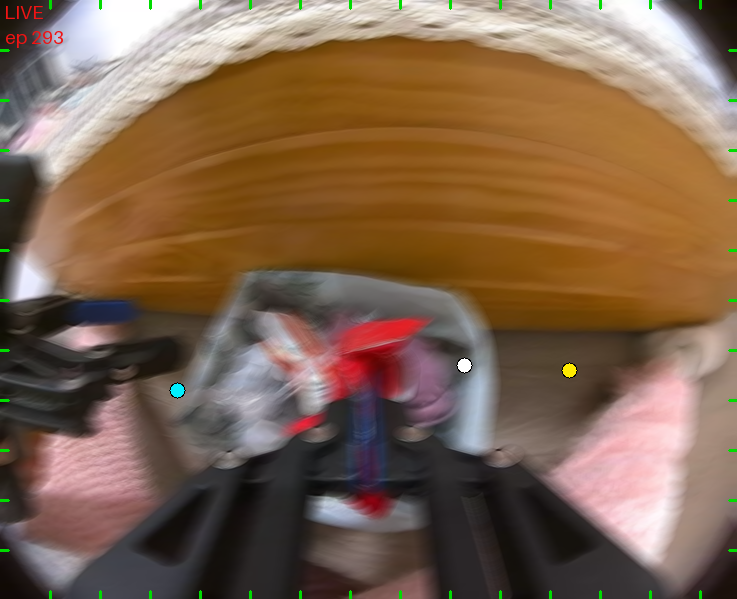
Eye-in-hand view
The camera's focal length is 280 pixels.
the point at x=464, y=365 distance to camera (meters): 0.242
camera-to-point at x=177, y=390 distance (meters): 0.447
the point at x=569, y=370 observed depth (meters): 0.356
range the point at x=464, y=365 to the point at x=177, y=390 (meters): 0.514
